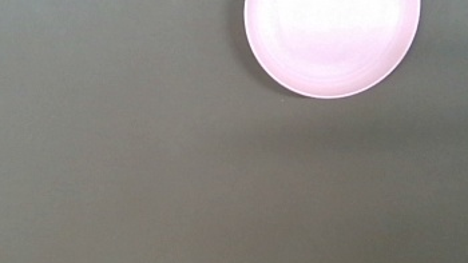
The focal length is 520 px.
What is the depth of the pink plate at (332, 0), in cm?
58.9
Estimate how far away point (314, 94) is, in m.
0.61
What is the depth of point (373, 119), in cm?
64.1
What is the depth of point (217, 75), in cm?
62.8
